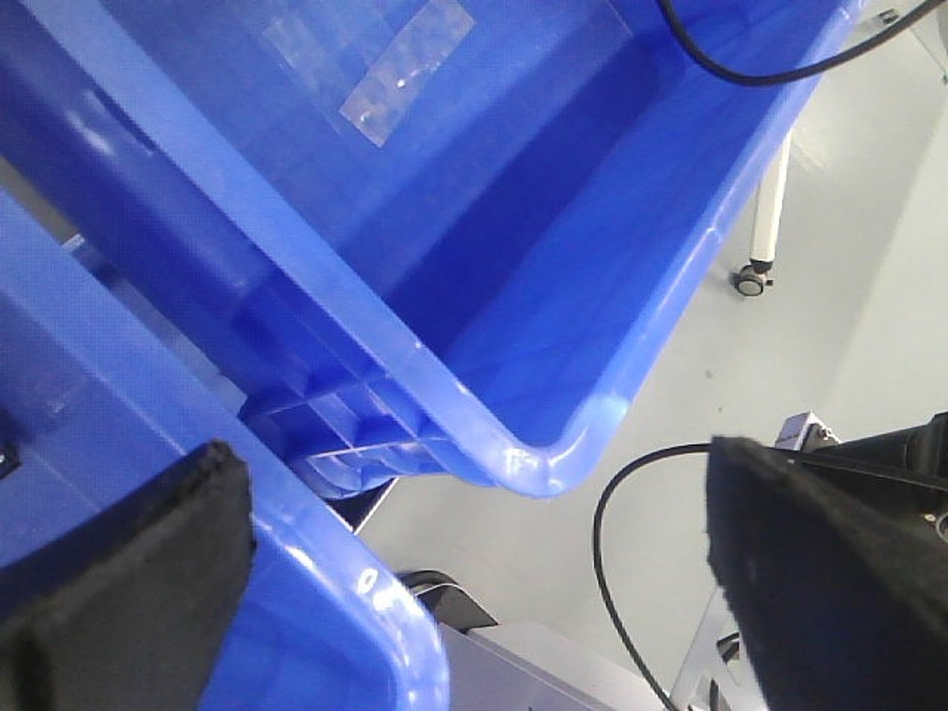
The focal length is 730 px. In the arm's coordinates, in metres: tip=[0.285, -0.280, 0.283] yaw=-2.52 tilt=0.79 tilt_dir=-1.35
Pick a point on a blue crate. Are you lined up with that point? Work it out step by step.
Blue crate: pixel (433, 221)
Where the gripper would land if lowered vertically: (346, 554)
Gap right in the image ≈ 0.076 m
Gap up in the image ≈ 0.193 m
Image right, in the arm's axes = (cos(yaw), sin(yaw)) = (cos(-2.52), sin(-2.52)) = (-0.813, -0.582)
Image up, in the arm's axes = (-sin(yaw), cos(yaw)) = (0.582, -0.813)
Move = gap right × image right + gap up × image up = 0.076 × (-0.813, -0.582) + 0.193 × (0.582, -0.813) = (0.051, -0.201) m
Target = tip + move = (0.285, -0.280) + (0.051, -0.201) = (0.336, -0.481) m
Length of the move = √(0.051² + (-0.201)²) = 0.207 m
Lined up (within 0.02 m)? 0.207 ≥ 0.02, so no
